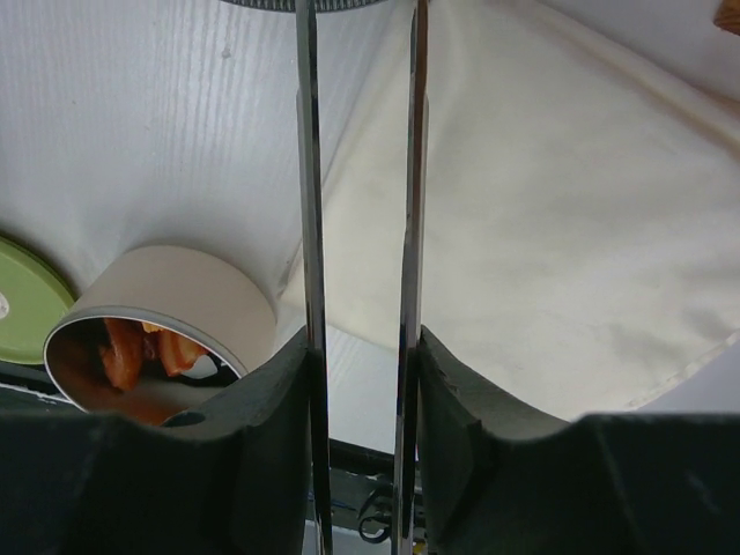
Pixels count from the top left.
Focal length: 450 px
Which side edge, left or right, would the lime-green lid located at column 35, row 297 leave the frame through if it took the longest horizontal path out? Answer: Right.
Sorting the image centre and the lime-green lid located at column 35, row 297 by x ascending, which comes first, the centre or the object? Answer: The object.
